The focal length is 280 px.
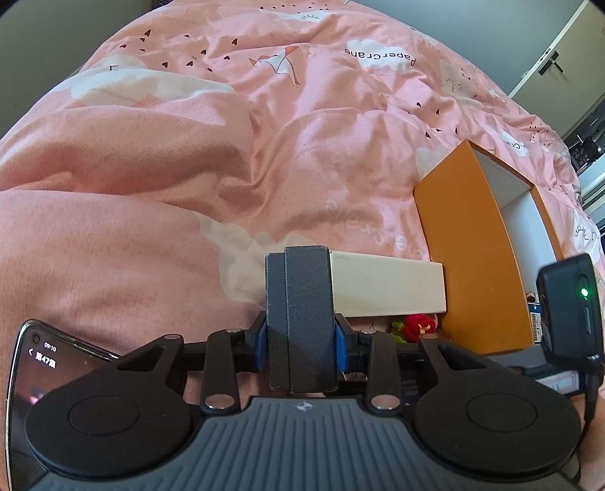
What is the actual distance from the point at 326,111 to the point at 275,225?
0.583 feet

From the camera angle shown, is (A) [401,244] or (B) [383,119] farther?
(B) [383,119]

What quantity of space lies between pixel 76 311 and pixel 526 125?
1379 millimetres

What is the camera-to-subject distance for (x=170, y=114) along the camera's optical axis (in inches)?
7.29

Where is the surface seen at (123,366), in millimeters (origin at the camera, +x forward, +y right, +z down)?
(68, -55, 35)

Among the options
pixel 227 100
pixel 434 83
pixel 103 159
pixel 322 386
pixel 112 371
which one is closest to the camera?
pixel 112 371

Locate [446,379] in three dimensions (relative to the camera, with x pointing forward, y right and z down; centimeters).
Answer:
(6.4, 3.9, 3.5)

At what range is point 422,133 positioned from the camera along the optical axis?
392 millimetres

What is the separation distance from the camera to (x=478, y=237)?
258 mm

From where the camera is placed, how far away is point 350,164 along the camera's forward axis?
0.315 metres

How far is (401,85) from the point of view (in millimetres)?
502

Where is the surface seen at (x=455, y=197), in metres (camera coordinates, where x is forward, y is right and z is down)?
(0.296, 0.179, -0.065)

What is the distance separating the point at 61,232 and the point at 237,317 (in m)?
0.110

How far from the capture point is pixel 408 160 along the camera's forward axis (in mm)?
363

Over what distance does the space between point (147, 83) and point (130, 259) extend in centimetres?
19.6

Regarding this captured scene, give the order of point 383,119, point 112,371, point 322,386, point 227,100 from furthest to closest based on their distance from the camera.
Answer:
point 383,119
point 227,100
point 322,386
point 112,371

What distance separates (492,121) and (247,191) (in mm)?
839

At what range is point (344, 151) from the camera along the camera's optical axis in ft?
1.024

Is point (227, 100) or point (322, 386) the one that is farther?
point (227, 100)

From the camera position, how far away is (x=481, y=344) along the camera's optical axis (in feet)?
0.773

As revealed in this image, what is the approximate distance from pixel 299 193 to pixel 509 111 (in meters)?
1.119

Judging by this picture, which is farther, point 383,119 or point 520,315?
point 383,119

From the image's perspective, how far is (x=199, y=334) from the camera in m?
0.125
